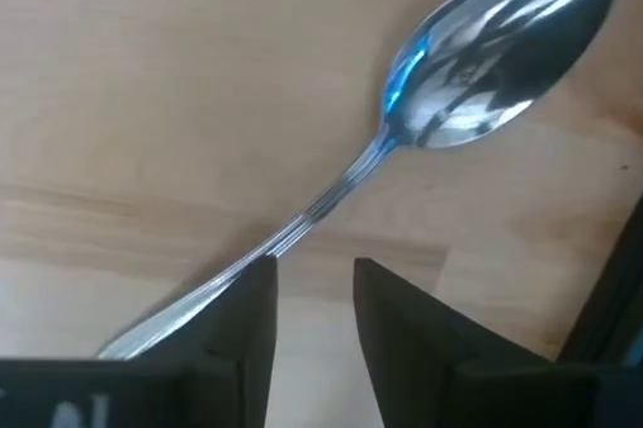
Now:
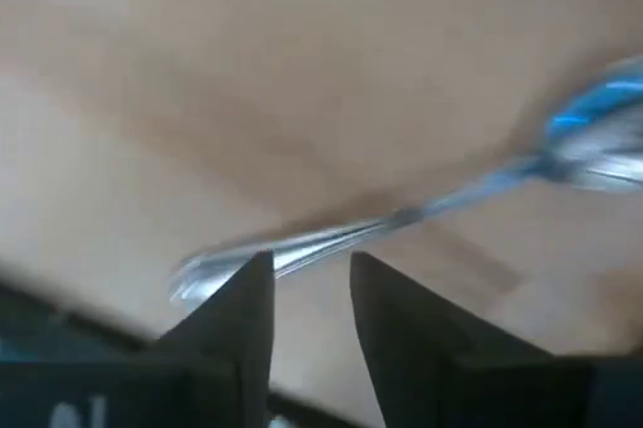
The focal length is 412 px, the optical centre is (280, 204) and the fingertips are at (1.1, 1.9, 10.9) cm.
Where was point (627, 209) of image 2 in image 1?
[493, 160]
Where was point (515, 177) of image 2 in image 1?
[382, 151]
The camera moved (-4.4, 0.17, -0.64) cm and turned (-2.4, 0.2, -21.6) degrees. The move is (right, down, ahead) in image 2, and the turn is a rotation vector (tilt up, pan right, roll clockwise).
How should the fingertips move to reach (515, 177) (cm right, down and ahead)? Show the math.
Same point in image 1: (382, 151)
Lens distortion: small
Without the rotation = (382, 151) rotated by (2.4, -0.2, 21.6) degrees = (397, 175)
Disparity in x = 397 − 515 = -118 px
Pixels from centre = 397 − 280 = 117 px
Depth = (focal length × move right − pixels from centre × move ahead) / disparity = (412 × (-4.4) − 117 × (-0.64)) / (-118) = (-1812.8 − (-74.88)) / (-118) = -1737.92 / (-118) = 14.7 cm
Right of the camera = (x − centre x) × depth / focal length = (515 − 280) × 14.7 / 412 = 8.4 cm
Down from the camera = (y − centre y) × depth / focal length = (177 − 204) × 14.7 / 412 = -1.0 cm
Offset = (right, down, depth) − fingertips = (8.4, -1.0, 14.7) − (1.1, 1.9, 10.9) = (7.3, -2.9, 3.8) cm
Would the fingertips close on that exact spot? no
